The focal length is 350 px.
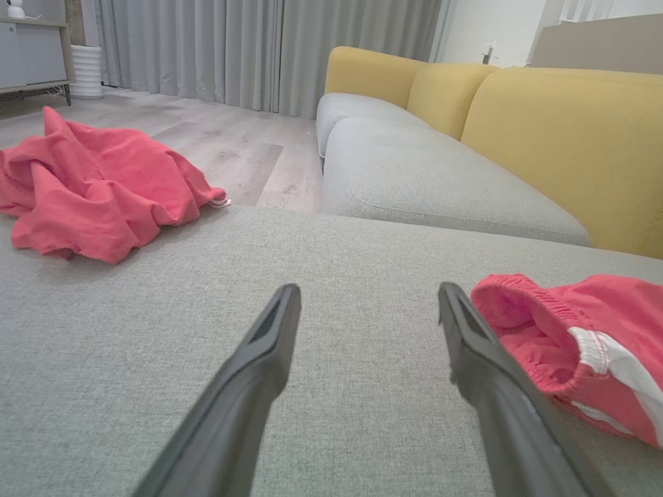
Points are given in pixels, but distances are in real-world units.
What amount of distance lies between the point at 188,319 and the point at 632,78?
1.07m

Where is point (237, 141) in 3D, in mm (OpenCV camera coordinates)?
(-585, -674, 2309)

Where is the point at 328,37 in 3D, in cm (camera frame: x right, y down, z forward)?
(-1.5, -197.9, 335.3)

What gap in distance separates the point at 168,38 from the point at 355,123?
292.2 cm

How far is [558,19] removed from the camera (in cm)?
155.2

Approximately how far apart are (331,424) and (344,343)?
0.06 metres

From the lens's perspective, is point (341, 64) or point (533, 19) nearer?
point (533, 19)

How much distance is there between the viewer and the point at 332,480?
0.548 ft

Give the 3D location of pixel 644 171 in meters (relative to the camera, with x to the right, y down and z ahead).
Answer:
(0.648, -0.164, 0.652)

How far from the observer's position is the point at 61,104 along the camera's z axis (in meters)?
2.57

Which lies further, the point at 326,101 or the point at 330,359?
the point at 326,101

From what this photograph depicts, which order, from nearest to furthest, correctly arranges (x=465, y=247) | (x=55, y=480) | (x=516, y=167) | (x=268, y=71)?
(x=55, y=480) < (x=465, y=247) < (x=516, y=167) < (x=268, y=71)

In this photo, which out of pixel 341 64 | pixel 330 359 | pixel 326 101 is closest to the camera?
pixel 330 359

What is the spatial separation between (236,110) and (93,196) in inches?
134.20

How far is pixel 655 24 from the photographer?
0.98m

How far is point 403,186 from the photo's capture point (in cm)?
70.6

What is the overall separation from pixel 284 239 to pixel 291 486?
0.807 ft

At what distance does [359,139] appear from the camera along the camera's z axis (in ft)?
3.56

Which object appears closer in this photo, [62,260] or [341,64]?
[62,260]

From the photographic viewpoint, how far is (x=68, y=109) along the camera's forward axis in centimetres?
246.1

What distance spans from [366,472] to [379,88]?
2908 mm

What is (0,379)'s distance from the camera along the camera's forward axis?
19.8 centimetres

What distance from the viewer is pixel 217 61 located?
3445 millimetres
